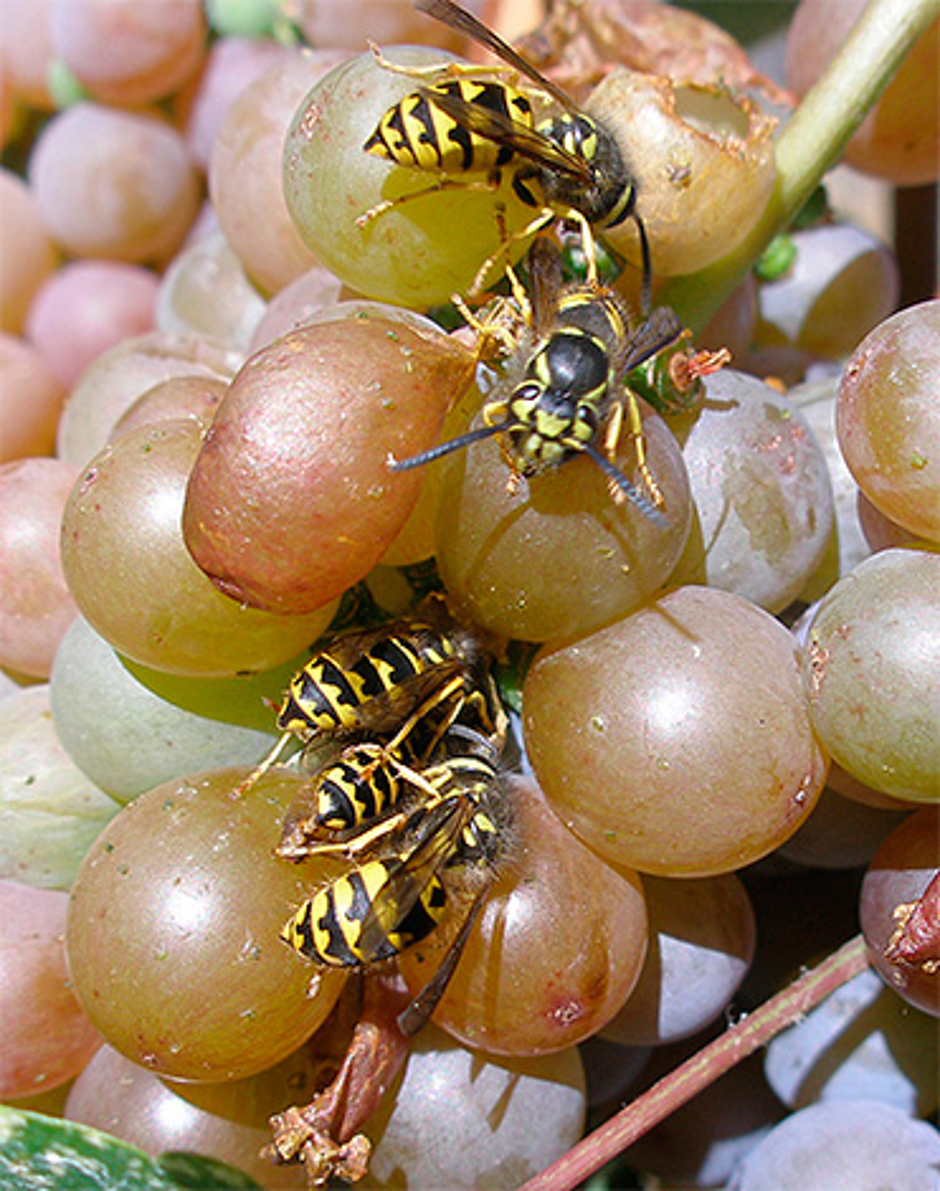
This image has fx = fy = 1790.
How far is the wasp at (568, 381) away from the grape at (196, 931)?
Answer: around 3.8 cm
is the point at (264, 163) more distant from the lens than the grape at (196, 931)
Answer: yes
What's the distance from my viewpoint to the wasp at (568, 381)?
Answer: around 9.9 cm
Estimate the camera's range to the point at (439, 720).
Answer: around 10.5 cm
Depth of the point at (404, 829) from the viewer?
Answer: around 10.2 cm
